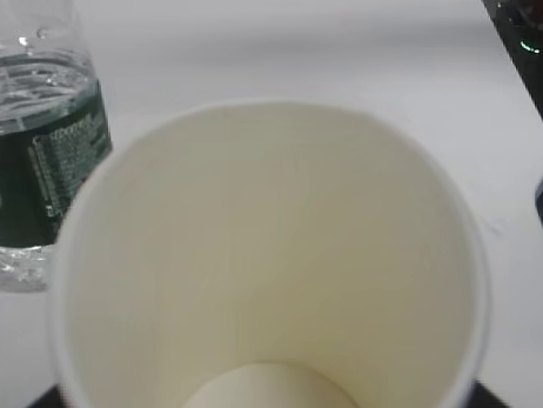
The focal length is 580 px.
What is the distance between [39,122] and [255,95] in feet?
0.637

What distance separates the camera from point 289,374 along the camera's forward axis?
157mm

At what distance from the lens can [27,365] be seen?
21.7 cm

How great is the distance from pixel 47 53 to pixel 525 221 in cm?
22.1

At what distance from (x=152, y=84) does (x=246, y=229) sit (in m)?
0.296

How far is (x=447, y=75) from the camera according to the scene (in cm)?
39.8

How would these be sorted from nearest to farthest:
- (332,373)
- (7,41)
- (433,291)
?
(433,291)
(332,373)
(7,41)

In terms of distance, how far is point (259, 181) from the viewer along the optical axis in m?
0.116

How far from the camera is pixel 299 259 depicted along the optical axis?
0.129 m

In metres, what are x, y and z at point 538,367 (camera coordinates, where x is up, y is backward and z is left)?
(-0.059, -0.214, -0.097)

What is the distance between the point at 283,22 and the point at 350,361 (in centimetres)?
38.5

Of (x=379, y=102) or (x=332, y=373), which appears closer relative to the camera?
(x=332, y=373)

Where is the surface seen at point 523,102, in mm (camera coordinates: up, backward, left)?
(63, -366, -158)

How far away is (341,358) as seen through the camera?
0.145 metres

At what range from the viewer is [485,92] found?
14.87 inches

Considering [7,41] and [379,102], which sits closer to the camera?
[7,41]

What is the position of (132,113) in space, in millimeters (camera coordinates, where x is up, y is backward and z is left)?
(57, -364, 88)

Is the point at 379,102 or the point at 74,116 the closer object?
the point at 74,116

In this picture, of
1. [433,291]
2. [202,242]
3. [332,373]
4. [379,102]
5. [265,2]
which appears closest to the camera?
[433,291]

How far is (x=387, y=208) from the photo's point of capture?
108 mm

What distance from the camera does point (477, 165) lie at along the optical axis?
12.38 inches

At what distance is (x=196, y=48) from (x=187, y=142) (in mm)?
354

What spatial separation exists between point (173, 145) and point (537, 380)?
6.75 inches
